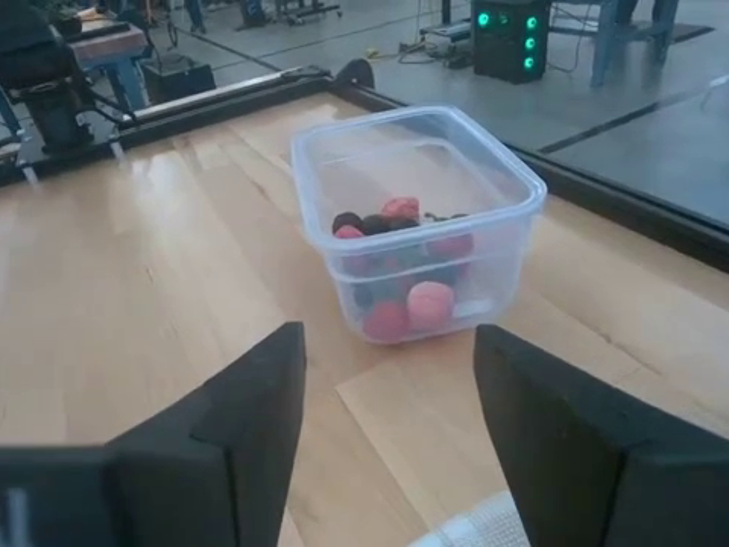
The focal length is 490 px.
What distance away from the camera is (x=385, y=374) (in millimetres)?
281

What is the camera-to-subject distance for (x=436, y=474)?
22.8 centimetres

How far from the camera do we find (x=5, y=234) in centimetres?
48.7

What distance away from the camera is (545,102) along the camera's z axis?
3.132 meters

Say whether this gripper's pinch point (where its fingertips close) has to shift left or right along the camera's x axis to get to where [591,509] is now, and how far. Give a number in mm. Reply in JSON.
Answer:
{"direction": "right", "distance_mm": 23}

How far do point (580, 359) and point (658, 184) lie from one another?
7.397 ft

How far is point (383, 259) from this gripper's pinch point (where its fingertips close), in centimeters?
13.6

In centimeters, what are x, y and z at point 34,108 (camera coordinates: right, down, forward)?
(-40.5, -20.2, 58.8)

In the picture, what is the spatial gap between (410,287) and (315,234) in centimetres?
5.7

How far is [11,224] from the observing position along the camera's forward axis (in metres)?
0.506

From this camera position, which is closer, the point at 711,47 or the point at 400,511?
the point at 400,511

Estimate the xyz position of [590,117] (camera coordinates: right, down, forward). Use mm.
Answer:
(1282, -886, 2843)

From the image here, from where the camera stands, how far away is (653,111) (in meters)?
2.816

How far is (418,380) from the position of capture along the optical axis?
27.5cm

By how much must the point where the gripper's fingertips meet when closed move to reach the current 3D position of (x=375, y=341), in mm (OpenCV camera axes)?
(-1, 20, 171)

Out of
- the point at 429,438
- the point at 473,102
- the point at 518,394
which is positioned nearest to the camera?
the point at 518,394

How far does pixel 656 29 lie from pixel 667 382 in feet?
13.565

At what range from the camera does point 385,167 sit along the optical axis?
1.257ft

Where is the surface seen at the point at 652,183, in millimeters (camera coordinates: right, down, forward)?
(1254, -394, 2186)

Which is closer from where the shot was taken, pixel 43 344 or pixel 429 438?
pixel 429 438

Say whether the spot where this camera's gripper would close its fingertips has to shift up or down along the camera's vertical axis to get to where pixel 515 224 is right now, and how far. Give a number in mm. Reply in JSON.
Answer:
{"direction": "up", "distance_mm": 42}

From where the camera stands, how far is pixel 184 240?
1.403ft

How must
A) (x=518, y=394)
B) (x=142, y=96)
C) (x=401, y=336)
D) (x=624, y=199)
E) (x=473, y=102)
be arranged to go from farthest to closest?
(x=473, y=102) → (x=142, y=96) → (x=624, y=199) → (x=401, y=336) → (x=518, y=394)

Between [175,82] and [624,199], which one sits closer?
[624,199]

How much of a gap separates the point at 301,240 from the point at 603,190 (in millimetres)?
239

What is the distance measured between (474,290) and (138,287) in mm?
256

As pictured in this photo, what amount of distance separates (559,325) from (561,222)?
4.67 inches
